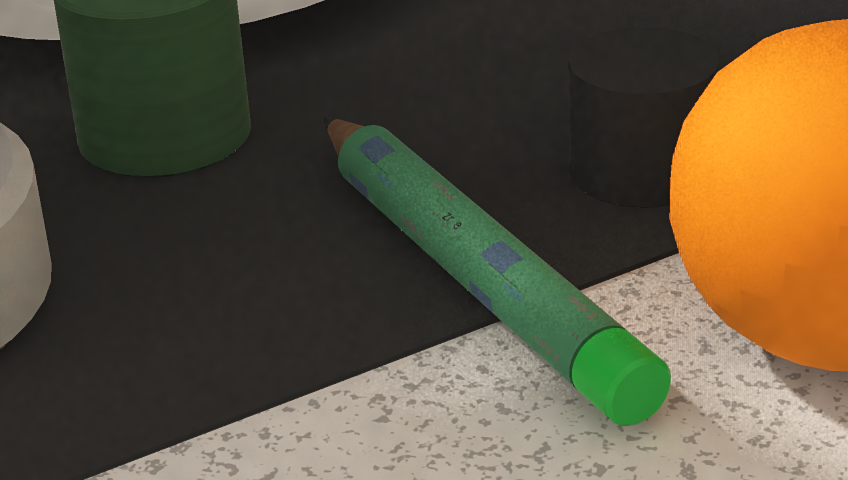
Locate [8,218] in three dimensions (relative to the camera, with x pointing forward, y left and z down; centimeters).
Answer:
(41.3, 9.1, -0.5)

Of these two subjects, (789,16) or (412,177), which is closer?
(412,177)

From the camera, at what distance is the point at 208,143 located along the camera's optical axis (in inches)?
19.19

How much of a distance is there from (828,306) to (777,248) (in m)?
0.015

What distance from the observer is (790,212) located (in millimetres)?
366

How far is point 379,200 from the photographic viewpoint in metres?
0.456

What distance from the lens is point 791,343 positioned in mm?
383

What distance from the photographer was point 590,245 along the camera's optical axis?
17.72 inches

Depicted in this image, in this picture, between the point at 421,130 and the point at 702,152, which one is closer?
the point at 702,152

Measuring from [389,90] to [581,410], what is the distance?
154mm

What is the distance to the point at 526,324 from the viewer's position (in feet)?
1.329

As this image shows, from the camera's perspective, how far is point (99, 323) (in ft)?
1.417

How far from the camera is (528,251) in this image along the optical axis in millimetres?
420

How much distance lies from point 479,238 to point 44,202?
0.123 meters

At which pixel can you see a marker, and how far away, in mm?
[504,275], 414 mm

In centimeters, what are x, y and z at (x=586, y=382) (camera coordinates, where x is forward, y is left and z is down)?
(38.8, -3.3, 2.9)

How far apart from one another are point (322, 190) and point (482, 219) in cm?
6.2

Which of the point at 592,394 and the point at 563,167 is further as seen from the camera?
the point at 563,167
